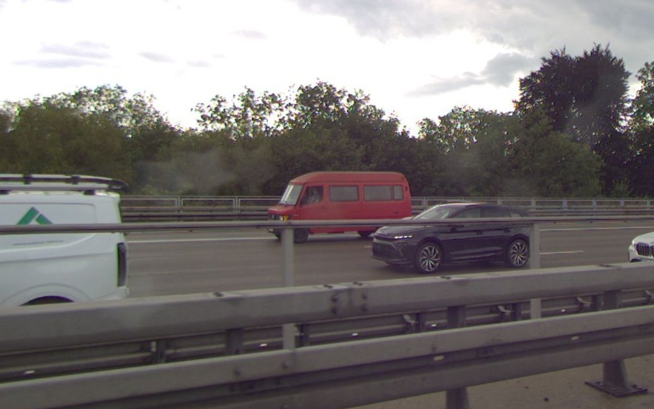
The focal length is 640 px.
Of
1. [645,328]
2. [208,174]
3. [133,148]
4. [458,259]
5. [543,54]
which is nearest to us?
[645,328]

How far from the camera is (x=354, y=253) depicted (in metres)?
18.3

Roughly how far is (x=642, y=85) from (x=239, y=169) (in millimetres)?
45407

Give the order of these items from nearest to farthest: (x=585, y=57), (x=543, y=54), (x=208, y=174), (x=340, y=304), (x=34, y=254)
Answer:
(x=340, y=304) < (x=34, y=254) < (x=208, y=174) < (x=585, y=57) < (x=543, y=54)

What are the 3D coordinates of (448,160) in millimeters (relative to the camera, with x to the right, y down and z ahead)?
(10371, -3573, 53885)

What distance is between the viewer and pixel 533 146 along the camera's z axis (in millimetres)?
60430

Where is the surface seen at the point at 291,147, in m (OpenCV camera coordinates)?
(-2.19, -3.49, 41.59)

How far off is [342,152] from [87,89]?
4649cm

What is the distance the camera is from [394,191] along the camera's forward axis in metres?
24.0

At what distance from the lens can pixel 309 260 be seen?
55.1ft

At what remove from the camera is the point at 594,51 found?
69.3 meters

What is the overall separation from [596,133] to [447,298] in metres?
71.5

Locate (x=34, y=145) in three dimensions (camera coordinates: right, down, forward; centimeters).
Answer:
(-1924, -381, 4572)

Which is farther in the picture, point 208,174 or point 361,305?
point 208,174

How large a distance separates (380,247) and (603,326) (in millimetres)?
11938

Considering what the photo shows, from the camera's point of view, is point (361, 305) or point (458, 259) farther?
point (458, 259)

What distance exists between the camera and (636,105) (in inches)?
2507

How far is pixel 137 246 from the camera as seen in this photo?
866cm

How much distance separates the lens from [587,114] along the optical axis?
6790 centimetres

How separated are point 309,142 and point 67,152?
56.3 feet

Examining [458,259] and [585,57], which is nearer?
[458,259]

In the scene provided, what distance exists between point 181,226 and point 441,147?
50157 mm

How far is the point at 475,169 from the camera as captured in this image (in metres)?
49.0
